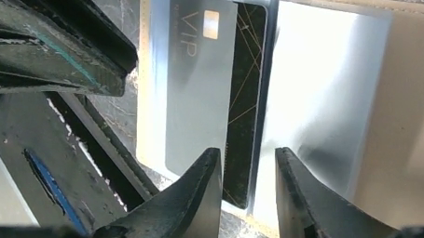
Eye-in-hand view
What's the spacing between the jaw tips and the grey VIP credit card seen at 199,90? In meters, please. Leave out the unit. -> 0.045
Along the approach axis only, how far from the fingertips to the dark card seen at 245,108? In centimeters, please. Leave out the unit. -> 2.3
